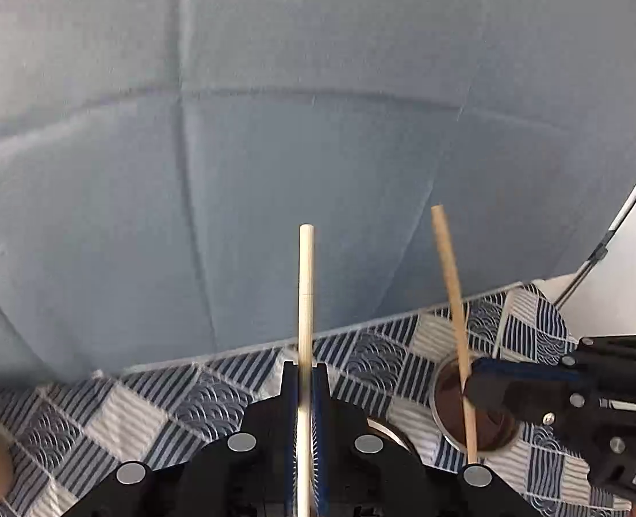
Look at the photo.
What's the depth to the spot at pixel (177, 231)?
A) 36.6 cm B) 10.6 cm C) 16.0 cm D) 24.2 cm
D)
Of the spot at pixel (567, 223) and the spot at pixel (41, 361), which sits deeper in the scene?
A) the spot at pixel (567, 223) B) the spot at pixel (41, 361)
A)
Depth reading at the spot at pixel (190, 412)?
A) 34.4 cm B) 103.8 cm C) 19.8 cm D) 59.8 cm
A)
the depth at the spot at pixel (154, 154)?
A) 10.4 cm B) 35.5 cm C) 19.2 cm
C)
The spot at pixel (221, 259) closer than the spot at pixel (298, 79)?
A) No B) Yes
A)
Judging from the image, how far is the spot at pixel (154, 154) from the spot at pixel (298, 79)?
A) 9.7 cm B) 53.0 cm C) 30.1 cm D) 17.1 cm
A)
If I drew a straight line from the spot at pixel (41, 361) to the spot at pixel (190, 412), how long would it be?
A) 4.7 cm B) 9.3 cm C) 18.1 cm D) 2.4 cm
C)
